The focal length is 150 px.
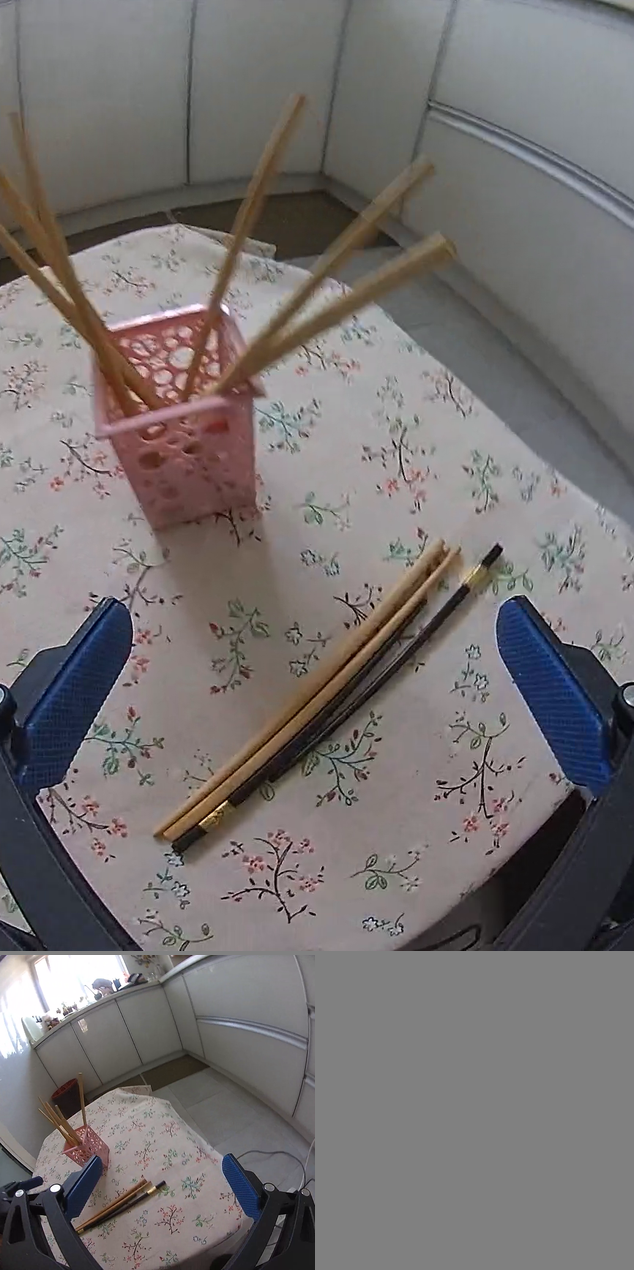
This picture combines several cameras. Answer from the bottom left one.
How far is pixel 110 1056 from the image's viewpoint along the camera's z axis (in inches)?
45.22

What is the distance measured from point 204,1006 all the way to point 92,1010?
2.696 ft

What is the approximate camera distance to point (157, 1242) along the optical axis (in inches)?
7.09

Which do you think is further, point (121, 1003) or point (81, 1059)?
point (81, 1059)

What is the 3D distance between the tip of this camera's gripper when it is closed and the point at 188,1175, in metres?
0.166

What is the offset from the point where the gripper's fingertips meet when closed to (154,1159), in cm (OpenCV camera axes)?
(-1.3, 6.5, 19.0)

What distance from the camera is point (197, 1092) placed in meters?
0.870

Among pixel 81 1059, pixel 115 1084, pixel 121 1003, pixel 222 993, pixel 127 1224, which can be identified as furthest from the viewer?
pixel 115 1084

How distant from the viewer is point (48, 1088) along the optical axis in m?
0.985

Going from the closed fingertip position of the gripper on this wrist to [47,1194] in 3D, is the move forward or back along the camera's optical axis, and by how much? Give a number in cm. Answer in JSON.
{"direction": "back", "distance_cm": 7.3}

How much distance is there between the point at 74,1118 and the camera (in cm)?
58.1

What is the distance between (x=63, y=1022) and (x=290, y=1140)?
1.597 metres

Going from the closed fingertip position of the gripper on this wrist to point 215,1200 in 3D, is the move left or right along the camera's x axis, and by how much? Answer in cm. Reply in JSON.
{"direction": "right", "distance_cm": 9.2}

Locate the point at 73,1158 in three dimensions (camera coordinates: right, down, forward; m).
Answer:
(-0.201, 0.109, 0.304)

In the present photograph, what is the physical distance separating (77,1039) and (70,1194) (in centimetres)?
125.7

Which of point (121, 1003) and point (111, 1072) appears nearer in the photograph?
point (121, 1003)

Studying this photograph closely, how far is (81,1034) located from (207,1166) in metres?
1.229

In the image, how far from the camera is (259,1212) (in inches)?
1.95

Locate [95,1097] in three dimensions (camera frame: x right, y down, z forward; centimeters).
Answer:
(-57.3, -14.4, 130.1)

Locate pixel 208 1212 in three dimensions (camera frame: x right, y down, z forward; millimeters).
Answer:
(83, 167, 196)

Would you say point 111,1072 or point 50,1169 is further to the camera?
point 111,1072

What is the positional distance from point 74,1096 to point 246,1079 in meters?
1.120

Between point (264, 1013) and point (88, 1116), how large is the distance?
76.7cm

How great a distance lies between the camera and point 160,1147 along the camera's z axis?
1.103ft

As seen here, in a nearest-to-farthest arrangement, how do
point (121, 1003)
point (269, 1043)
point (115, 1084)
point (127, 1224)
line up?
point (127, 1224)
point (269, 1043)
point (121, 1003)
point (115, 1084)

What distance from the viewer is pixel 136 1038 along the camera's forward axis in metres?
1.120

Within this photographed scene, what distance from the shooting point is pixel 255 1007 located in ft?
1.156
